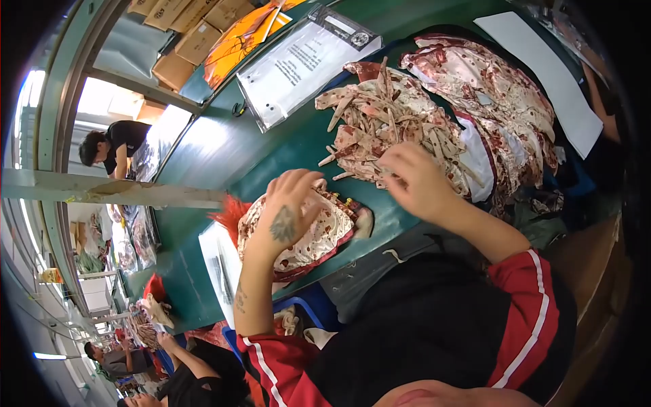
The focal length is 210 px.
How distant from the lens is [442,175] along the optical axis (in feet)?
0.866

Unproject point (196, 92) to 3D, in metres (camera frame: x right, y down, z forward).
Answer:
(-0.537, -0.505, 0.691)

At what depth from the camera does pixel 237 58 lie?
608 mm

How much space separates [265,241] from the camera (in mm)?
306

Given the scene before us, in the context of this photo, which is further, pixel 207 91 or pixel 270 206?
pixel 207 91

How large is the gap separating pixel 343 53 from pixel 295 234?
0.473 metres

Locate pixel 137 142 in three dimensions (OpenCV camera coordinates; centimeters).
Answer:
(-120.7, -44.0, 93.0)

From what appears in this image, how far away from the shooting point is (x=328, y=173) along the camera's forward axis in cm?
47.6

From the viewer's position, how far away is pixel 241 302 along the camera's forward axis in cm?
32.6

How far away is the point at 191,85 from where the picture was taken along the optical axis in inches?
28.76

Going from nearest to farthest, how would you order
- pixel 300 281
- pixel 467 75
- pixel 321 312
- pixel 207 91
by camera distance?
1. pixel 467 75
2. pixel 300 281
3. pixel 321 312
4. pixel 207 91

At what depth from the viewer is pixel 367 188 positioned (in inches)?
17.70

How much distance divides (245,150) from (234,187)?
4.45 inches

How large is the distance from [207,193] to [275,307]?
415mm

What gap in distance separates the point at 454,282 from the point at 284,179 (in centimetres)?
38.1

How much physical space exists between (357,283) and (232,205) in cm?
36.6

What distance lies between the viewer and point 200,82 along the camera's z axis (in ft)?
2.274

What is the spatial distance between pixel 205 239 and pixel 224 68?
0.662 m

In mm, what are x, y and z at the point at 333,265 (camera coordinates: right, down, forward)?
(31, 130, 464)

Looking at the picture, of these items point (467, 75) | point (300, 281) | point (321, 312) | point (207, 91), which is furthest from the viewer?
point (207, 91)

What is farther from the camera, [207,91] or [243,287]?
[207,91]

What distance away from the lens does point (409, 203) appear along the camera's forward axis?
28.2 cm
